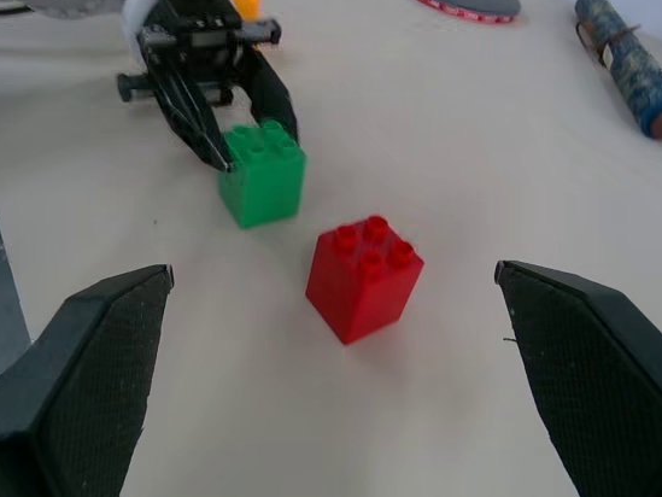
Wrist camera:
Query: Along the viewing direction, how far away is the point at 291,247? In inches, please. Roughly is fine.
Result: 9 in
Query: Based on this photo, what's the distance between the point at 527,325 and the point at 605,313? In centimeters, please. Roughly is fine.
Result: 2 cm
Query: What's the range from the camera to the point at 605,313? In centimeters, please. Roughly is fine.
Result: 7 cm
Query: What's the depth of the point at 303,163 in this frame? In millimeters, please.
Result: 224 mm
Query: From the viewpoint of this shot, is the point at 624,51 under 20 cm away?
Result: no
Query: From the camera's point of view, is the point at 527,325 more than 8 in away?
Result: no
